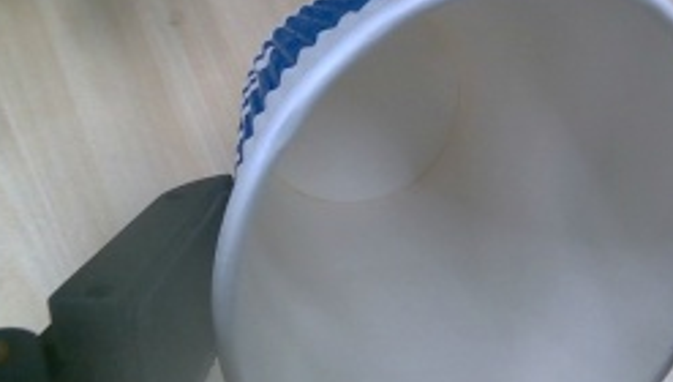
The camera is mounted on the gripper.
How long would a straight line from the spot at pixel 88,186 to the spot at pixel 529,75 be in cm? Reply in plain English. Best guess: 15.0 centimetres.
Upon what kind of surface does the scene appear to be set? A light, wood-grained surface.
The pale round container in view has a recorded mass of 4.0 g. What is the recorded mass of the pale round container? The recorded mass of the container is 4.0 g.
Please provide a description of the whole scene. The view looks down into a pale, round, hollow container that resembles a cup and fills most of the frame. Part of its exterior, at the upper left, bears a blue and white pattern. A dark gripper finger is visible at the lower left, and a light wood-grained surface lies behind.
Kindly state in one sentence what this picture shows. The picture shows a close view into an empty, pale, cup-like container beside a dark gripper part, above a light wood-grained surface.
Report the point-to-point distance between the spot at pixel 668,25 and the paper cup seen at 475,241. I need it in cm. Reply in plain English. Close to 7.4 centimetres.
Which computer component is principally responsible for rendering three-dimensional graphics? The graphics processing unit.
